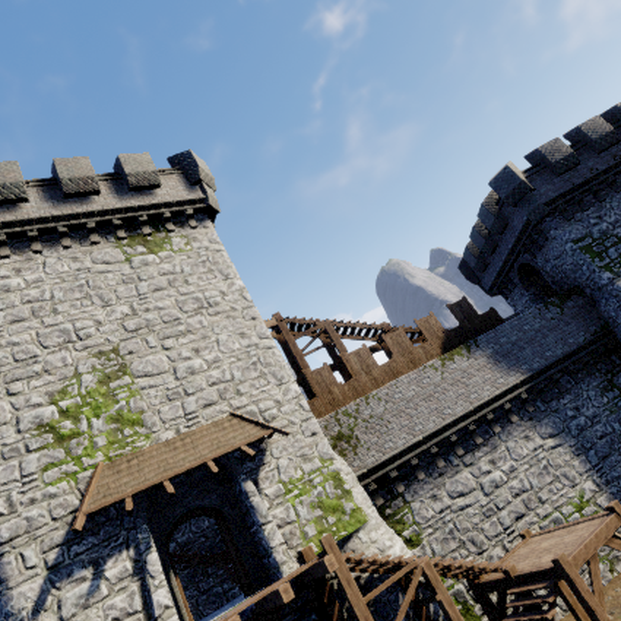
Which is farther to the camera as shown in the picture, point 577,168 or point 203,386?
point 577,168

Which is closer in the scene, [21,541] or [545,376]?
[21,541]

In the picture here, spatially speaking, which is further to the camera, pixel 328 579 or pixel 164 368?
pixel 164 368

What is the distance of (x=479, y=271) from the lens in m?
31.4

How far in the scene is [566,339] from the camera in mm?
22335

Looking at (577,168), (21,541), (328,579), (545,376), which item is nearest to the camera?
(21,541)

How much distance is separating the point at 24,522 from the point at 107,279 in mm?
8133

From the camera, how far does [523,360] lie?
21585 mm

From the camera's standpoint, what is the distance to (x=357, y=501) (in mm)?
15839

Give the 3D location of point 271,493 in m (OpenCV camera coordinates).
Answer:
(-1.24, 5.65, 14.99)

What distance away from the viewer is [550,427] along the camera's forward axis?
2074cm

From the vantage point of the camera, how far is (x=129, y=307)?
1685 cm

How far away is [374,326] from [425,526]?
351 inches

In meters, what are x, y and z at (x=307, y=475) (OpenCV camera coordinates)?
(-0.11, 5.35, 15.69)

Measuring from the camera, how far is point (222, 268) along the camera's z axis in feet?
63.3

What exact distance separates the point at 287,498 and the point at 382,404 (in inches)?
252

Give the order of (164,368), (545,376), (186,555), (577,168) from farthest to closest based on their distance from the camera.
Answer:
(577,168), (545,376), (186,555), (164,368)

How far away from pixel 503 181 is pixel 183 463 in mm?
20286

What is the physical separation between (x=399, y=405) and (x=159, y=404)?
9805 mm

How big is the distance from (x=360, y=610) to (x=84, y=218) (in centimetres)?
1596

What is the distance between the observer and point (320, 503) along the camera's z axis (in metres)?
15.3

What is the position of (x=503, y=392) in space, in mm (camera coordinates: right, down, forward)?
(8353, 3499, 20688)

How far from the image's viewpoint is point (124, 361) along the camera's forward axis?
51.5ft
